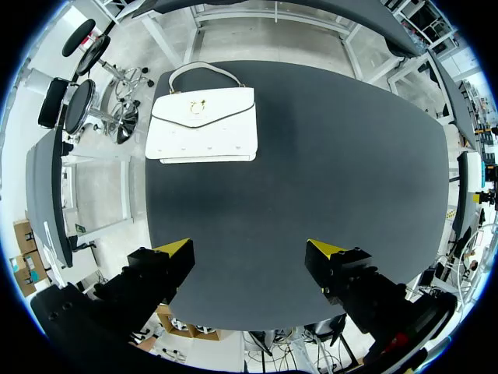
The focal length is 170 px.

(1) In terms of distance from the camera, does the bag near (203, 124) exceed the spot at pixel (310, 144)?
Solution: nope
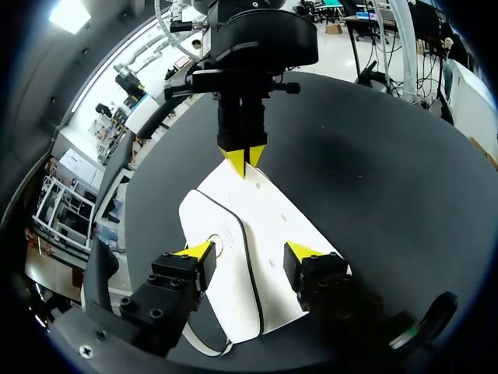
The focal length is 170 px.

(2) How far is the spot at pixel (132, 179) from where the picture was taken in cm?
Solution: 59.6
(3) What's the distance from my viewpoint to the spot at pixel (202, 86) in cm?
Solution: 11.8
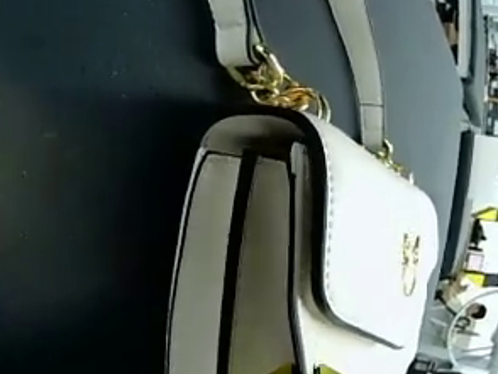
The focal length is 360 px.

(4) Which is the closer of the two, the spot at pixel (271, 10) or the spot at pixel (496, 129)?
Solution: spot at pixel (271, 10)
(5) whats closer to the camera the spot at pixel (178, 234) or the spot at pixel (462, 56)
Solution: spot at pixel (178, 234)
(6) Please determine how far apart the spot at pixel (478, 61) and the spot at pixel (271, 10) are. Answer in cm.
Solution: 171.6
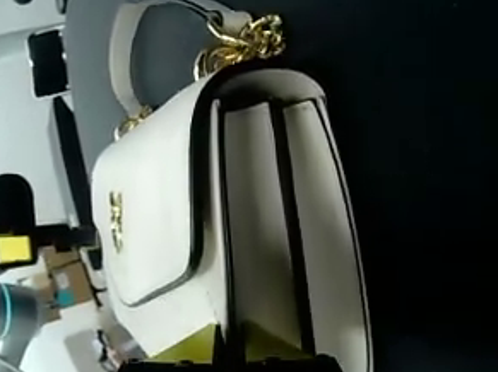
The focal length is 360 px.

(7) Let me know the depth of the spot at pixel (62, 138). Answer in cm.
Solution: 122.3
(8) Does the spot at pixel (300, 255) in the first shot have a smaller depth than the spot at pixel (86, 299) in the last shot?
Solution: yep
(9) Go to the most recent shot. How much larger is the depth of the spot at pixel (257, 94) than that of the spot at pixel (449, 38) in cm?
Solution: 4.7
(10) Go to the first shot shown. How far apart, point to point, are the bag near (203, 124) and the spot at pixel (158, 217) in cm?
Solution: 22.5
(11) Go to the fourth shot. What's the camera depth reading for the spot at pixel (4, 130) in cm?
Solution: 236.7
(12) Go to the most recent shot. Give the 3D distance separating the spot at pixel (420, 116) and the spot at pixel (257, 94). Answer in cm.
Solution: 5.6
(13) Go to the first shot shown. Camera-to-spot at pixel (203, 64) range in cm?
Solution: 29.1
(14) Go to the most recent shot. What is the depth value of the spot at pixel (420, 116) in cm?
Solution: 8.9
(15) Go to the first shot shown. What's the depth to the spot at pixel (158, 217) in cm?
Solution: 32.2
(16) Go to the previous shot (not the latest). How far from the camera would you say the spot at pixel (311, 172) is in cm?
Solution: 11.1
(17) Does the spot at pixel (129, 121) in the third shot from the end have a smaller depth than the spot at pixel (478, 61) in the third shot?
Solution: yep
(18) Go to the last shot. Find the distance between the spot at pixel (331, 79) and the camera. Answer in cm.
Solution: 11.2
